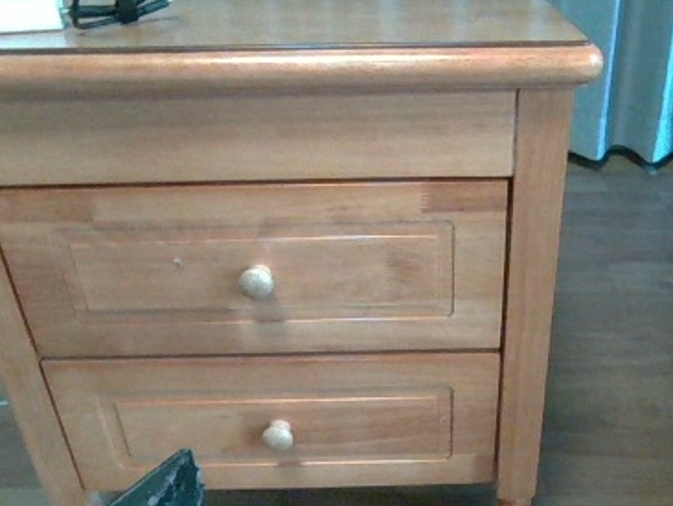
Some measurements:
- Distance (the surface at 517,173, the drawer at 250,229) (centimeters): 19.5
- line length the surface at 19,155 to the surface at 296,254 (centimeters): 19.8
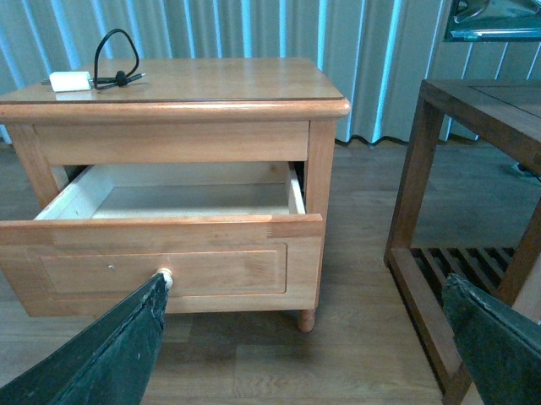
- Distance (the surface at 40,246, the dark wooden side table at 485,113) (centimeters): 59.5
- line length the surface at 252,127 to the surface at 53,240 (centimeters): 27.5
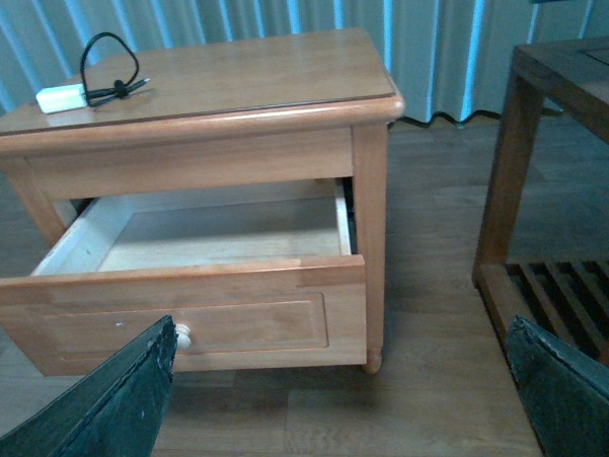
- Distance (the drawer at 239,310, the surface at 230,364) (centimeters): 8.8
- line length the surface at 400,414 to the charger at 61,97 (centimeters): 65.9
